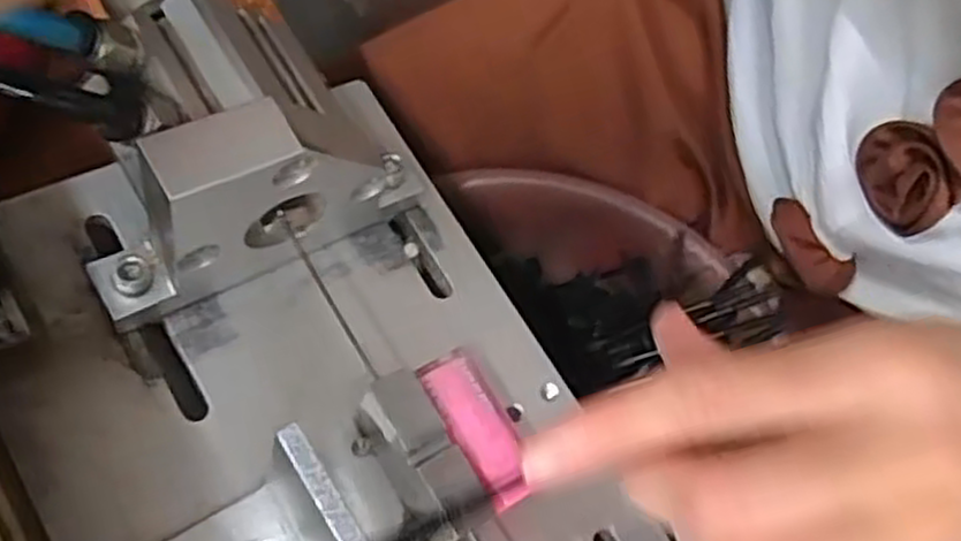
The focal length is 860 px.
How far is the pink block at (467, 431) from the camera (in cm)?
26.0
